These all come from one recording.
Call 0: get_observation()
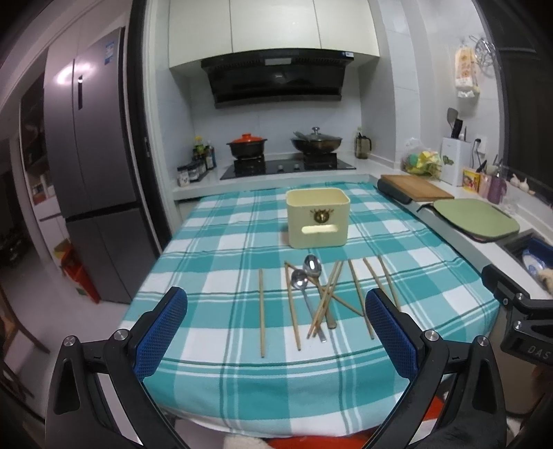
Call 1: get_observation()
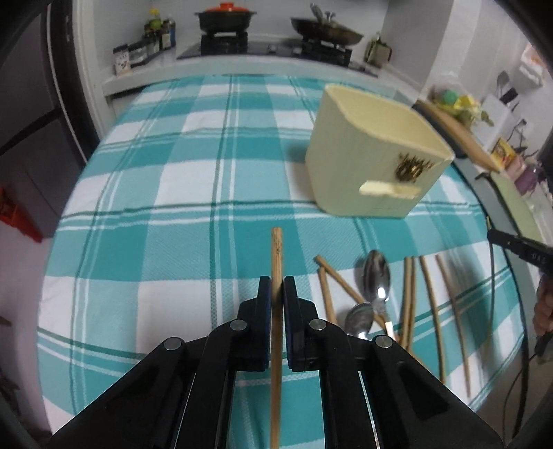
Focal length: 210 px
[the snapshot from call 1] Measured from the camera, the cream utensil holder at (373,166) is 19 cm away.
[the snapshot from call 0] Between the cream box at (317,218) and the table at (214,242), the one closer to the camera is the cream box.
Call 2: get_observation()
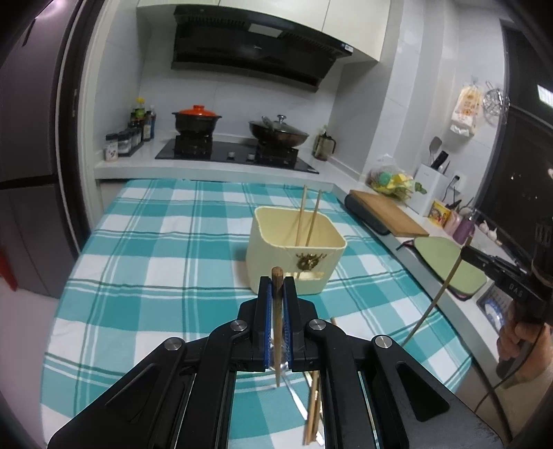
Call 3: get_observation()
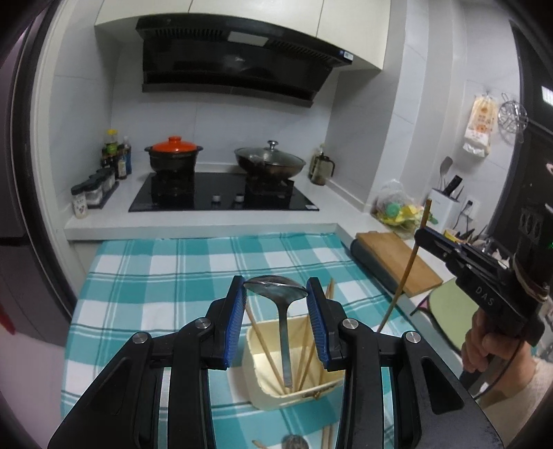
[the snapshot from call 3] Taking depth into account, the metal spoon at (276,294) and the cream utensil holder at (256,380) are 20 cm apart.
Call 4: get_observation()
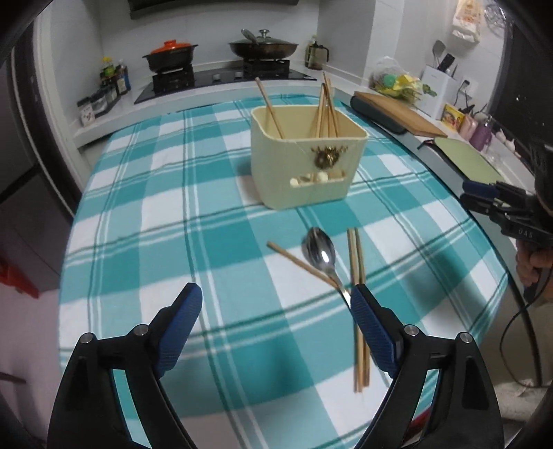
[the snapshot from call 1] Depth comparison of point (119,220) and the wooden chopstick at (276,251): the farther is point (119,220).
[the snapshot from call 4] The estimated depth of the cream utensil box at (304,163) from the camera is 27 cm.
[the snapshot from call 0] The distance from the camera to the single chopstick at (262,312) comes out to 37 cm.
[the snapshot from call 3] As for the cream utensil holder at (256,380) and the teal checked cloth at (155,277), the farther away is the teal checked cloth.
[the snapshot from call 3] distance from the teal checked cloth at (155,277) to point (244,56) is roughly 92 cm
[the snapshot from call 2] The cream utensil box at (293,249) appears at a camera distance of 33 cm.
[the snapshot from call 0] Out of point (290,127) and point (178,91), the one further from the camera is point (290,127).
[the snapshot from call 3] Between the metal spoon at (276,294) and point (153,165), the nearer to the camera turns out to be the metal spoon at (276,294).
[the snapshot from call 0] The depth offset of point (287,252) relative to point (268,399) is 33 cm.
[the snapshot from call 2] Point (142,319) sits 27 cm from the camera.
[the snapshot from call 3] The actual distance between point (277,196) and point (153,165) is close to 55 cm.
